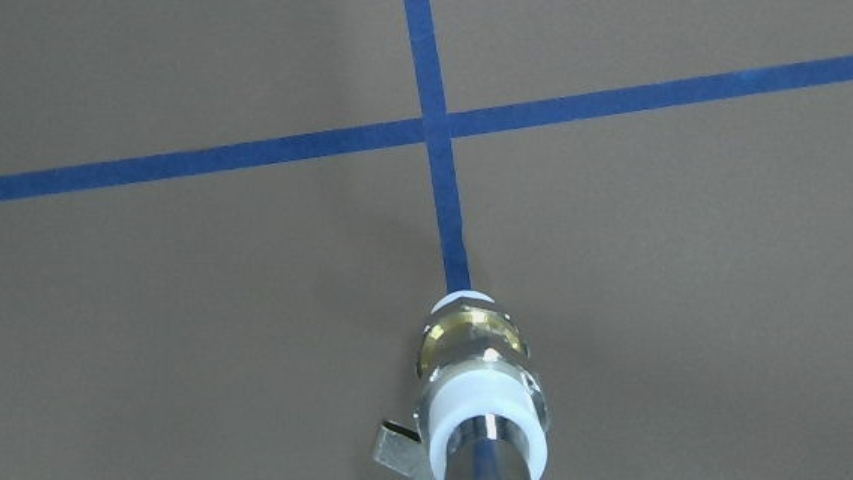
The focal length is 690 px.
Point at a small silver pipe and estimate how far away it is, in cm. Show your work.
Location: (486, 477)
Edge pixels: (447, 465), (526, 465)
Span in pixels = 526 - 447 = 79 px
True span: about 2.0 cm
Depth = focal length * true span / span in pixels = 690 * 2.0 / 79 = 17.5 cm
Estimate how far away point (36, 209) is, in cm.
27.9
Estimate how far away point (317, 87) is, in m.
0.27
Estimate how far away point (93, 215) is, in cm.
27.9
